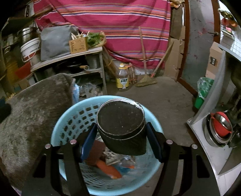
proximity winner the light blue basket at 63,120 vs pixel 59,97: the light blue basket at 63,120
closest to lens, pixel 188,94 or pixel 141,136: pixel 141,136
lens-to-pixel 113,79 distance: 1198 millimeters
line length the light blue basket at 63,120 to pixel 156,61: 1425 millimeters
depth to pixel 80,37: 597 millimeters
pixel 118,63 camera range: 1180 millimeters
3D dist pixel 80,37 to pixel 141,136: 827 millimeters
pixel 156,61 observed depth: 1273 millimeters
